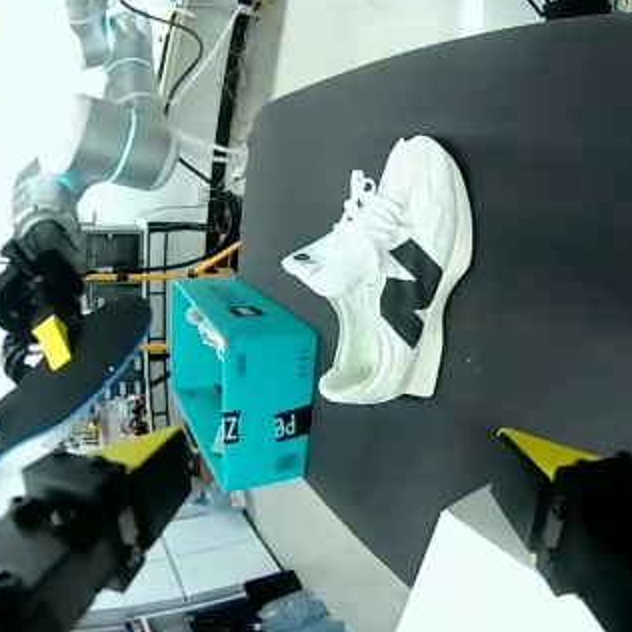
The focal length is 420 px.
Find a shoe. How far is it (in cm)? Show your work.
Position in the image: (391, 263)
Endpoints: (287, 270), (467, 270)
Apparent size = 467 - 287 = 180 px
Actual size ≈ 18.0 cm
Depth = focal length * actual size / apparent size = 420 * 18.0 / 180 = 42.0 cm
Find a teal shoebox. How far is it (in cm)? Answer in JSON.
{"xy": [243, 393], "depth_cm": 61.3}
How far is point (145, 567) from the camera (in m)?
2.403
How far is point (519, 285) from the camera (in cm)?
36.4
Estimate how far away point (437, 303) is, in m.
0.428
